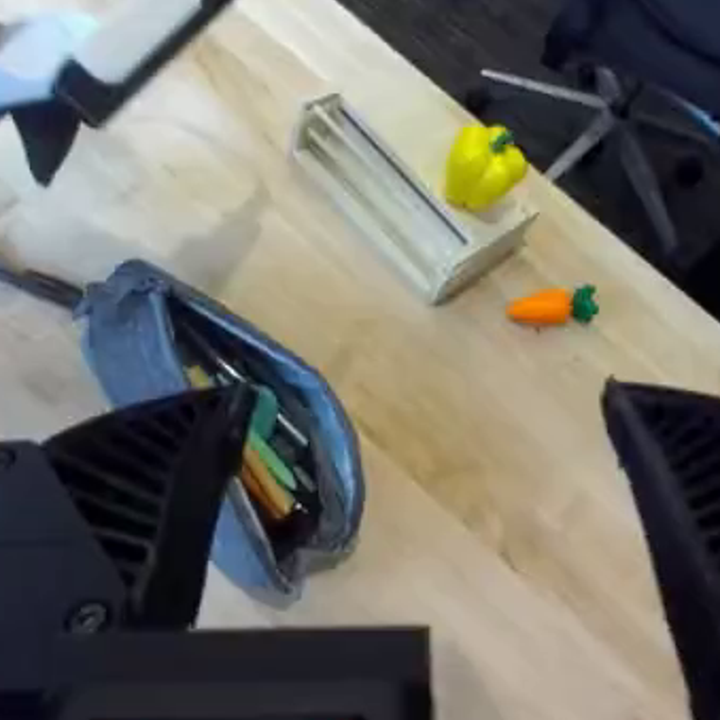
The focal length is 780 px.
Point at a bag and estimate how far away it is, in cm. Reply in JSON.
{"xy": [336, 455], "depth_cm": 47.7}
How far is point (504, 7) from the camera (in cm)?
215.3
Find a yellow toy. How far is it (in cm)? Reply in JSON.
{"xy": [481, 166], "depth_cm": 57.4}
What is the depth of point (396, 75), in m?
0.665
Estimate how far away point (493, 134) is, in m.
0.583
